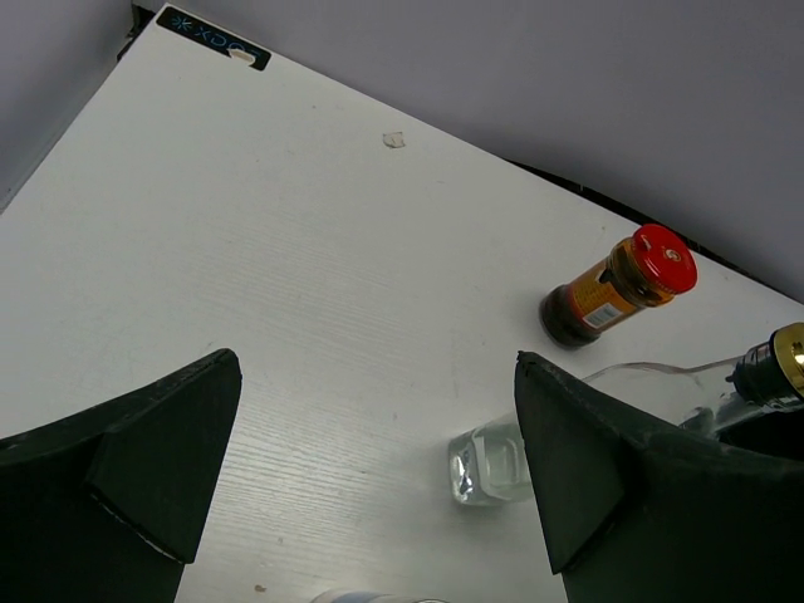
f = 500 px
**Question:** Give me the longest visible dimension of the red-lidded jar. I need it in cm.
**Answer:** about 14.5 cm

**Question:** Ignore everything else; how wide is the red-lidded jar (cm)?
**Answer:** about 5.5 cm

